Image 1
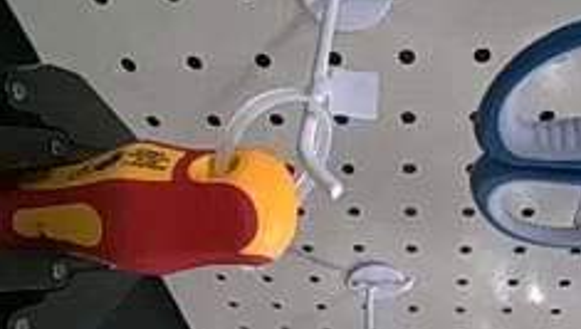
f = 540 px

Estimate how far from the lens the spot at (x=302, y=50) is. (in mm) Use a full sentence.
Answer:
From the viewpoint of this photo, the spot at (x=302, y=50) is 218mm away.
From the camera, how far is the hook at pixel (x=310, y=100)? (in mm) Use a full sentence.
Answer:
The hook at pixel (x=310, y=100) lies at roughly 145mm from the camera.
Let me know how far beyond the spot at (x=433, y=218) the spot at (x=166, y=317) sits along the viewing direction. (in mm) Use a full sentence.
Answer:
The depth of the spot at (x=166, y=317) minus the depth of the spot at (x=433, y=218) comes out to 149mm.
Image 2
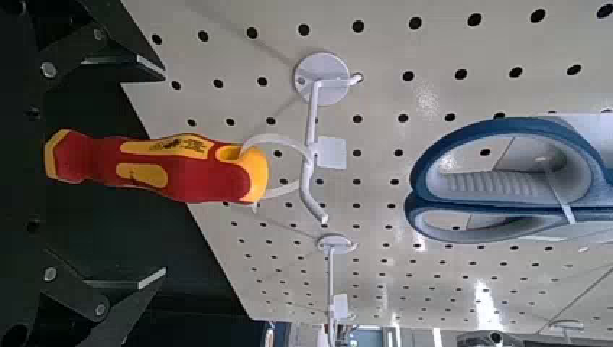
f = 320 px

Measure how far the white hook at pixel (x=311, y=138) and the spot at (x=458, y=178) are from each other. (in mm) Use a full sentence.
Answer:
Taking depth into account, the white hook at pixel (x=311, y=138) and the spot at (x=458, y=178) are 66mm apart.
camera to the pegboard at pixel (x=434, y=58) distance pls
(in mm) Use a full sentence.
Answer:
The distance between the lens and the pegboard at pixel (x=434, y=58) is 172mm.
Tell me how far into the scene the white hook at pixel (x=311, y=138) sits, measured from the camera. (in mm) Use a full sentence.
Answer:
By my estimate, the white hook at pixel (x=311, y=138) is 149mm from the camera.
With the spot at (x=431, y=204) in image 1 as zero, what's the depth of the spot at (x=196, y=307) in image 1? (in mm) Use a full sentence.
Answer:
Behind the spot at (x=431, y=204) in image 1, at a greater camera distance, sits the spot at (x=196, y=307) in image 1, by 99mm.
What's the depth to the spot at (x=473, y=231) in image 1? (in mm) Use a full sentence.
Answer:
Relative to the camera, the spot at (x=473, y=231) in image 1 sits at a depth of 266mm.
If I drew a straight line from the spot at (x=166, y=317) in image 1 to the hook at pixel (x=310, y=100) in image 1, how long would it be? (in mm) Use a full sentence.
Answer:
A string stretched from the spot at (x=166, y=317) in image 1 to the hook at pixel (x=310, y=100) in image 1 would measure 317mm.
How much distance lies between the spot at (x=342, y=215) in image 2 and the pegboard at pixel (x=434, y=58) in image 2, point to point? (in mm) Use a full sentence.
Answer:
Measured point to point, the spot at (x=342, y=215) in image 2 and the pegboard at pixel (x=434, y=58) in image 2 are 150mm apart.
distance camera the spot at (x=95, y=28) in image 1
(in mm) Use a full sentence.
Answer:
The z-distance from the camera to the spot at (x=95, y=28) in image 1 is 231mm.
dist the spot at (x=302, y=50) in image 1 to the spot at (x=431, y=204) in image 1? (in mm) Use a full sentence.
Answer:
Measured in 3D, the distance from the spot at (x=302, y=50) in image 1 to the spot at (x=431, y=204) in image 1 is 99mm.
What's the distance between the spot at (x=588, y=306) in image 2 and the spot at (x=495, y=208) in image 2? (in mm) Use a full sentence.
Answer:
distance from the spot at (x=588, y=306) in image 2 to the spot at (x=495, y=208) in image 2 is roughly 363mm
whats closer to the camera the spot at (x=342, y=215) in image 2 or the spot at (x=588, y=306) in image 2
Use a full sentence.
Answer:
For the spot at (x=342, y=215) in image 2 versus the spot at (x=588, y=306) in image 2, closer to the camera is the spot at (x=342, y=215) in image 2.
